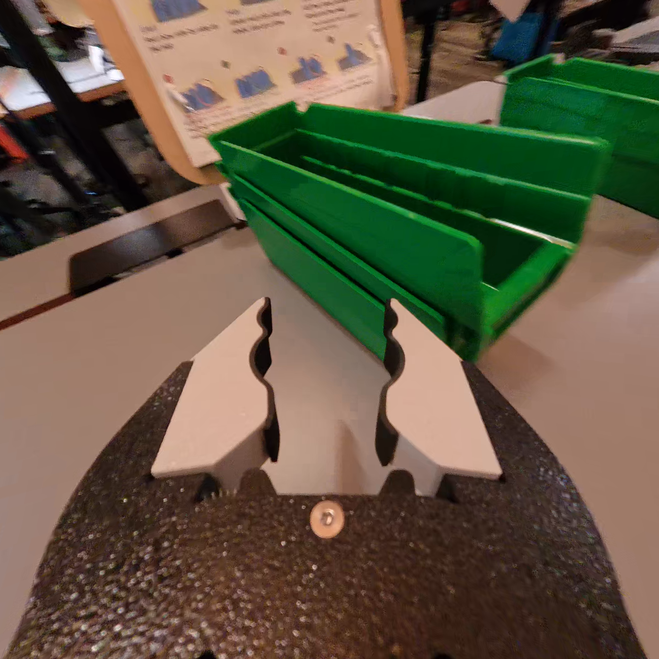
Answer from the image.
How far does the camera sit from the dark strip at 142,242? -> Its depth is about 0.441 m.
If you measured from the camera, would the spot at pixel 539,310 or the separate green bin at 585,107 be closer? -> the spot at pixel 539,310
What's the range from the camera to the printed sheet at 249,64? -> Roughly 0.312 m.
How far back from the lens is the spot at pixel 298,318? -> It's 0.322 m away.
Estimate the true distance between the grey table at 107,356 and the spot at pixel 170,214. -> Approximately 0.281 m.
Does the grey table at 107,356 fall at a range of less than 0.13 m from the camera? Write 1 for yes and 0 for no. -> 0
